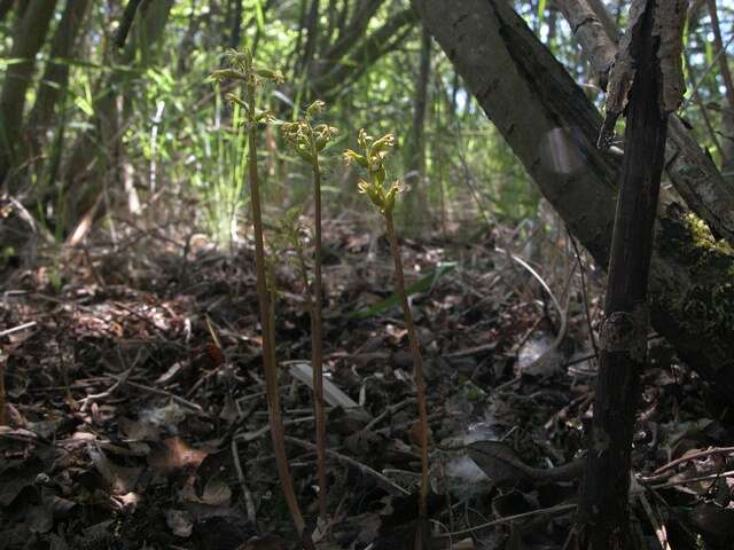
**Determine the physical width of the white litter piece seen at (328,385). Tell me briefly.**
Close to 8 mm.

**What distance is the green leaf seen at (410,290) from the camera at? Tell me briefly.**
Somewhere near 651 mm.

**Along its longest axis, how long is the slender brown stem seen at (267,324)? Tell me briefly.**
Around 167 mm, longest side.

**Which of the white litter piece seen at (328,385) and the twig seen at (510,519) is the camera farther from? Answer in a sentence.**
The white litter piece is further away.

